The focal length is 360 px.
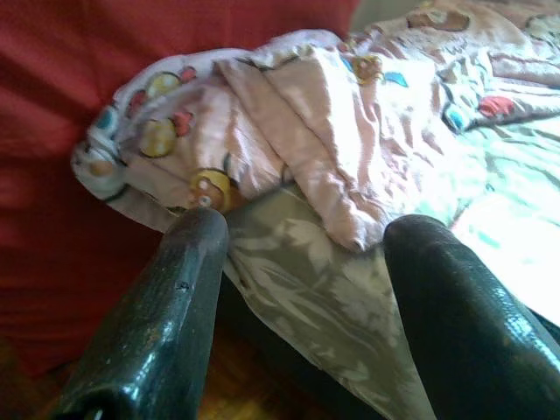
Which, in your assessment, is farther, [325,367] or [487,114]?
[487,114]

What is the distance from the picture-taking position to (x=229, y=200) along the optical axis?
47.0 centimetres

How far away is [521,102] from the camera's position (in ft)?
2.112

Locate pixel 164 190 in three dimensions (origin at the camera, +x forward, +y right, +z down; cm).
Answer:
(51.4, -16.9, -3.0)

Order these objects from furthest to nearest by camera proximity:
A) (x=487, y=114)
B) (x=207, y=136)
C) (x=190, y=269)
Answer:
(x=487, y=114), (x=207, y=136), (x=190, y=269)

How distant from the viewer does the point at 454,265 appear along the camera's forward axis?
2.78 inches

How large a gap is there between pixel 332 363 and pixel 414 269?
0.490 m

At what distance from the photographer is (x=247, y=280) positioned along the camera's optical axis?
1.836 ft

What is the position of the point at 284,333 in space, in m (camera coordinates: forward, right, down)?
(0.562, 0.005, 0.194)

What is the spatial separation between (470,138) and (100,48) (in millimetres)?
594

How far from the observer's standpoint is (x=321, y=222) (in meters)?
0.451

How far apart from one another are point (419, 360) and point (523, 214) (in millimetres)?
470

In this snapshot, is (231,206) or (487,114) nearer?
(231,206)

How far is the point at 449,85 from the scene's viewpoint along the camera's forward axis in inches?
23.64

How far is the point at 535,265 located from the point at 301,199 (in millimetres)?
282

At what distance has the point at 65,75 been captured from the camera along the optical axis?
1.566 feet

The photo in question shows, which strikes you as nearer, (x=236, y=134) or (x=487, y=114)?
(x=236, y=134)

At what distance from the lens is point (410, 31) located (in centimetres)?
93.2

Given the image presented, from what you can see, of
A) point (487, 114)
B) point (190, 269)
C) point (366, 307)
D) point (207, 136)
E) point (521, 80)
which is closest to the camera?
point (190, 269)

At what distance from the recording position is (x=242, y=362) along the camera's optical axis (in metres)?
0.778

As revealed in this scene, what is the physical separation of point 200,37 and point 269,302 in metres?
0.474

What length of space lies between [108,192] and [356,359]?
17.17 inches

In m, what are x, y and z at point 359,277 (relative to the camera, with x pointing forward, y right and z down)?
(0.424, 0.092, 0.080)
